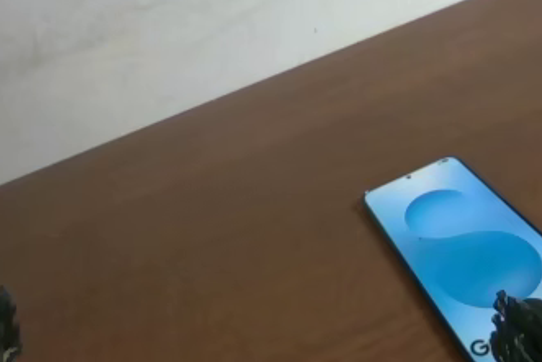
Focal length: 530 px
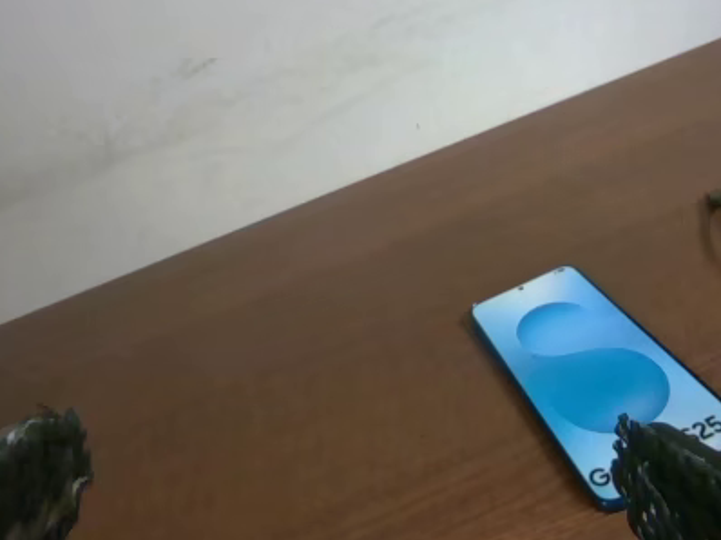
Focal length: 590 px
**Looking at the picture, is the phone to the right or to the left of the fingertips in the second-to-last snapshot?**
right

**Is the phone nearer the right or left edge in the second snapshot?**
right

